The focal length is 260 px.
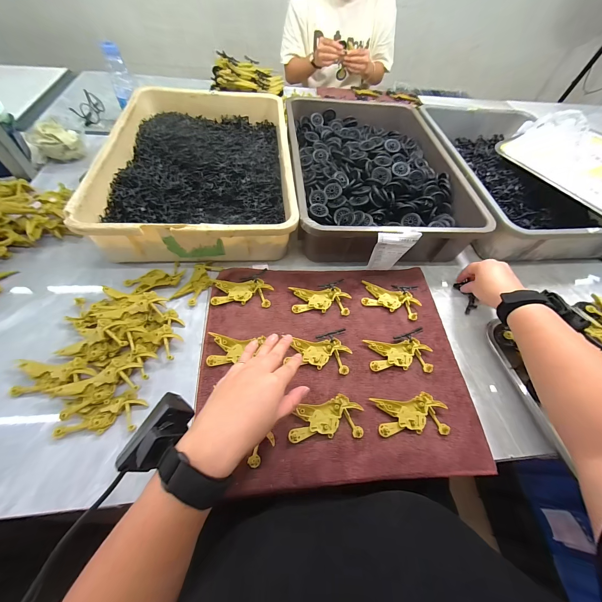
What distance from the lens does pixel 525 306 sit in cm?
35.7

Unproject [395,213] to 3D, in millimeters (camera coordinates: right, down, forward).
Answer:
(201, -186, 548)

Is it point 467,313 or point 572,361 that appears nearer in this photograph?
point 572,361

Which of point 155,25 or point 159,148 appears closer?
point 159,148

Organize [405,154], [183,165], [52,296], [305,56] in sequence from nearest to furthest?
[52,296] < [183,165] < [405,154] < [305,56]

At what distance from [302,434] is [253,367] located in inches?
4.98

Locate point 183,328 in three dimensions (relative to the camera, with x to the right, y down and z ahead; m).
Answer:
(-0.187, 0.044, 0.407)

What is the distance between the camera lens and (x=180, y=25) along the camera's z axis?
1718 millimetres

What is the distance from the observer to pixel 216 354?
0.389 metres

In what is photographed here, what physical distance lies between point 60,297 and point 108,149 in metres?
0.290

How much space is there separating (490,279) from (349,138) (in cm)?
47.4

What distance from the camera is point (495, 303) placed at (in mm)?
402

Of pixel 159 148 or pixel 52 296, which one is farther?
pixel 159 148

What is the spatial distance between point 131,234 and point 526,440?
655 millimetres

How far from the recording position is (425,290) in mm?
481

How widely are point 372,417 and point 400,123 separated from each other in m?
0.794

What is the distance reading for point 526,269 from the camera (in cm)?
53.6

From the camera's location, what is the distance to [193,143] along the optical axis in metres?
0.558

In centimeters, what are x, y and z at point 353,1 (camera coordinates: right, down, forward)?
(18.4, -104.8, 90.0)

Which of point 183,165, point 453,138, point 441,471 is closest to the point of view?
point 441,471

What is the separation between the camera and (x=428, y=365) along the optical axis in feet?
1.312

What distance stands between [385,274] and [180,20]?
238.3cm

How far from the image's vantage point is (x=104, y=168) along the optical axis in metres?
0.468
